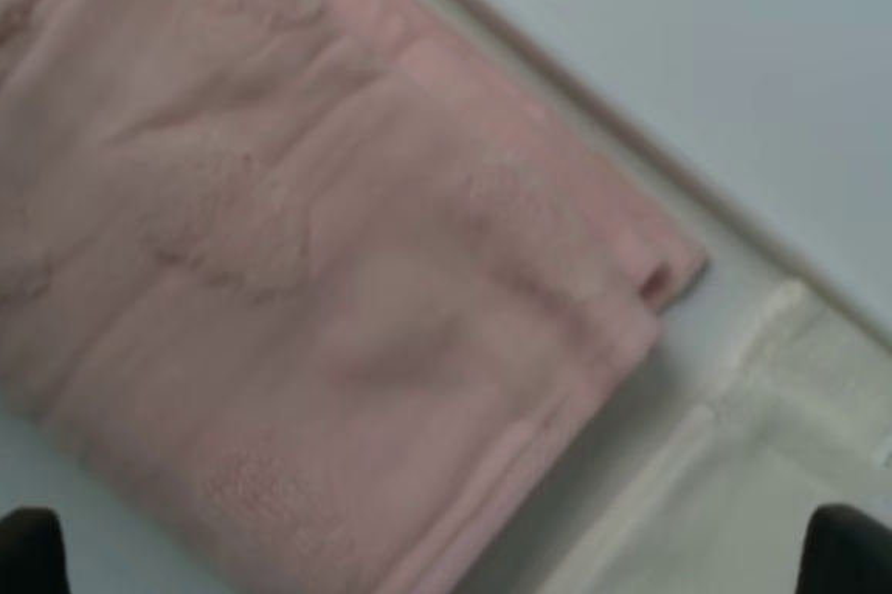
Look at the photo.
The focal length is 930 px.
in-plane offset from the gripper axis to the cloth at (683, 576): 6.2 cm right; 6.5 cm down
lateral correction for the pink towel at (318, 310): 2.1 cm left
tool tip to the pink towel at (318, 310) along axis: 9.0 cm
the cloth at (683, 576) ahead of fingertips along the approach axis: 7.5 cm
